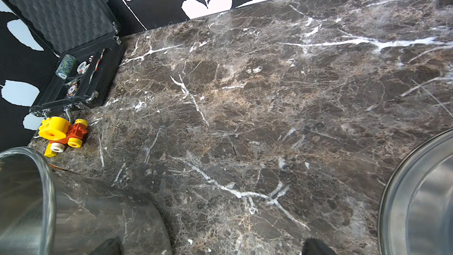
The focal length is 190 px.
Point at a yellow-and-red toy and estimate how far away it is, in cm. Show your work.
Location: (61, 133)
Endpoints: (45, 138), (86, 128)
Apparent size = sqrt((86 - 45)^2 + (138 - 128)^2) = 42 px
Actual size ≈ 9.5 cm
Distance = focal length * actual size / apparent size = 190 * 9.5 / 42 = 43.0 cm
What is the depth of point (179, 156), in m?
0.321
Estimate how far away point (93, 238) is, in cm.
16.5
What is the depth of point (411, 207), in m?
0.182
